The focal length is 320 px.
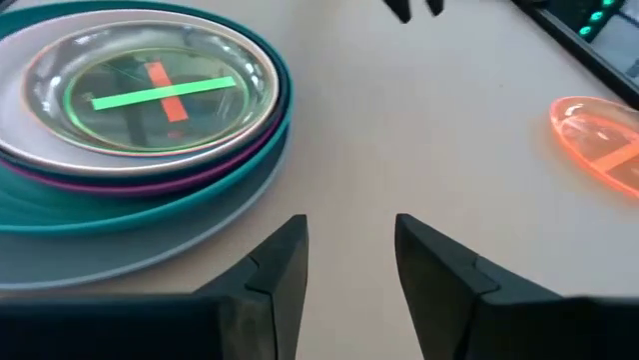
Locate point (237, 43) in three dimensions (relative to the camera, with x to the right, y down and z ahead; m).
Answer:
(-0.071, -0.118, 0.276)

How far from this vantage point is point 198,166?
0.199 meters

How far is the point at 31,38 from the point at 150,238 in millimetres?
187

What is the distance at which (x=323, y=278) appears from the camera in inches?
7.87

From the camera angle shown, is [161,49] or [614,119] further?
[614,119]

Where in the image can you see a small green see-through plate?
(151, 91)

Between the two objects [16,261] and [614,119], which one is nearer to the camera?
[16,261]

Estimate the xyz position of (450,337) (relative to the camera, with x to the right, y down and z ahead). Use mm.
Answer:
(28, 34, 70)

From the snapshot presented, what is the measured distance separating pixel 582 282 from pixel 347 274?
16.8 centimetres

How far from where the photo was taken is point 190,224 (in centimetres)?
19.9

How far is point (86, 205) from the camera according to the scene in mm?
190

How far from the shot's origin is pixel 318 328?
0.180 m

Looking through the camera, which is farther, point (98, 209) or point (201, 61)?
point (201, 61)

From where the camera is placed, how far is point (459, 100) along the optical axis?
13.91 inches

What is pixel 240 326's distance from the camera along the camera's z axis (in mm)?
41

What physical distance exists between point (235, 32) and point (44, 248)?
211 millimetres

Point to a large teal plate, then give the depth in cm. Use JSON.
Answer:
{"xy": [100, 212], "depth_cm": 18.7}

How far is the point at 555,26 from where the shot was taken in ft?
1.693

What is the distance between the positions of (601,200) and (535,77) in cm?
20.5
